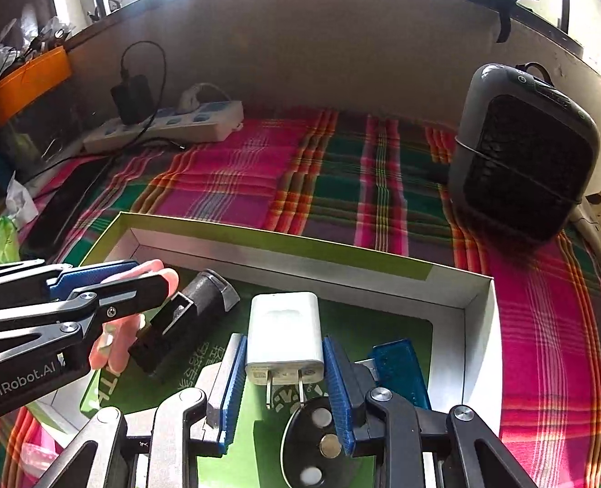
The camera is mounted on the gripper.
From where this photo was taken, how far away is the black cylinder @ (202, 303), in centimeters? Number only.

13.3

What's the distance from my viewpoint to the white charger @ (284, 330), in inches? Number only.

4.5

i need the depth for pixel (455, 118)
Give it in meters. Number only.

0.302

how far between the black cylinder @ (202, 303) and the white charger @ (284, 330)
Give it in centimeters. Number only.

4.7

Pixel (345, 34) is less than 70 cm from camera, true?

Yes

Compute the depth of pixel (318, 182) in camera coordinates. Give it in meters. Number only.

0.235

